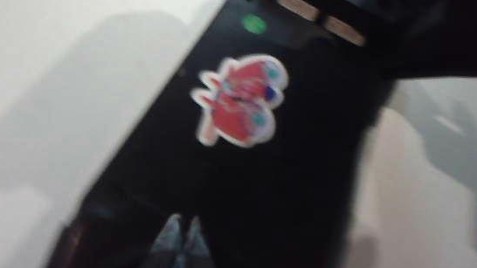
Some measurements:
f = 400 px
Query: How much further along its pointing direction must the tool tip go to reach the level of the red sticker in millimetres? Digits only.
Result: 65
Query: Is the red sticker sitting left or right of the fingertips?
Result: right
